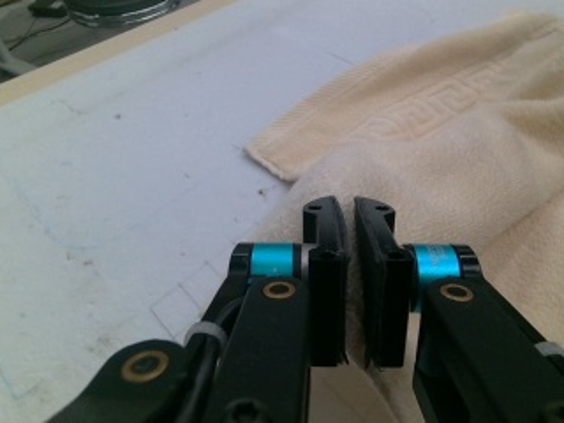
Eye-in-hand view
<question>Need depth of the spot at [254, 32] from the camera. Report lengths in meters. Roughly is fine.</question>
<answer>~0.40 meters.</answer>
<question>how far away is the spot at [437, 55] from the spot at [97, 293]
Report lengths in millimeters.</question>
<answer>~294 millimeters.</answer>
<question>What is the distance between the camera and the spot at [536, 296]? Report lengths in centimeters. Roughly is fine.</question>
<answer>~17 centimeters.</answer>
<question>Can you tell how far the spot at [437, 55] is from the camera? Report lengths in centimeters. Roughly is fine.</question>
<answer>~30 centimeters.</answer>
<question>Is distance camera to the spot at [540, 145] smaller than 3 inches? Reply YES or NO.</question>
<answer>NO.</answer>
